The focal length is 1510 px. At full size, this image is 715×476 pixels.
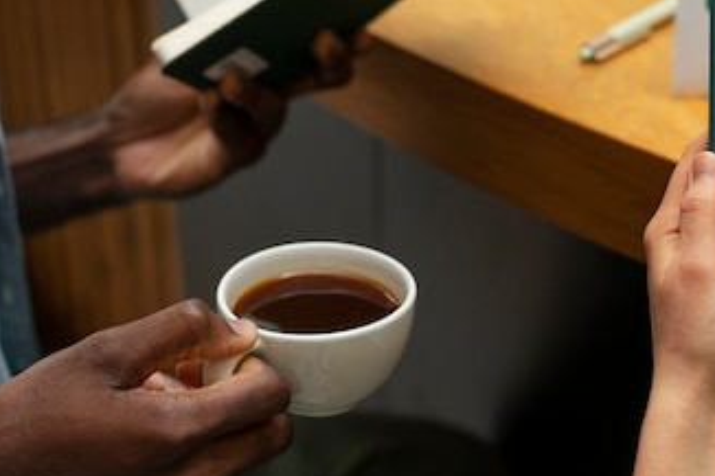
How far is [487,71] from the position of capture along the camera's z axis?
1.06 m

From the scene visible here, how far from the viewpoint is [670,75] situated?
1.04 meters

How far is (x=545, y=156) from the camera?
3.34 feet

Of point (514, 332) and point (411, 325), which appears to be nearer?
point (411, 325)

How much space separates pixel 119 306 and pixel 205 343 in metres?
0.81

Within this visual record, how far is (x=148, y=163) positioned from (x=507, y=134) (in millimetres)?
402

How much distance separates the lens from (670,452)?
2.46 feet

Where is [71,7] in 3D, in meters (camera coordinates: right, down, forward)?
(-0.38, -0.30, 2.01)

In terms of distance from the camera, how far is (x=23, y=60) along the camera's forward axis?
2.15 metres

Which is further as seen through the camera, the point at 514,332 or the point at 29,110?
the point at 29,110

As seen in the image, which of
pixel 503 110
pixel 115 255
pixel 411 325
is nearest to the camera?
pixel 411 325

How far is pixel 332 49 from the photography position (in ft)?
3.59

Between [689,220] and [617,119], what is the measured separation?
8.1 inches

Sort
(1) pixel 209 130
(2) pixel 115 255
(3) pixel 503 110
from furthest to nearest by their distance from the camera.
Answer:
1. (2) pixel 115 255
2. (1) pixel 209 130
3. (3) pixel 503 110

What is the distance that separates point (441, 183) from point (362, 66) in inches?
6.6

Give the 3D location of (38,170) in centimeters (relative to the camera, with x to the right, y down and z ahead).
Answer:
(-28, -6, 133)

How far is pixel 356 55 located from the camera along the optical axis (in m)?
1.13

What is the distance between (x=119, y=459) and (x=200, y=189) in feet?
1.58

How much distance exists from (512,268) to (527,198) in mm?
264

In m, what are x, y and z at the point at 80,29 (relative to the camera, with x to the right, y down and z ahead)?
(-0.36, -0.27, 2.01)

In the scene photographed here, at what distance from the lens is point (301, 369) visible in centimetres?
83

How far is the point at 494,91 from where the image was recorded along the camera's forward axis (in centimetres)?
104
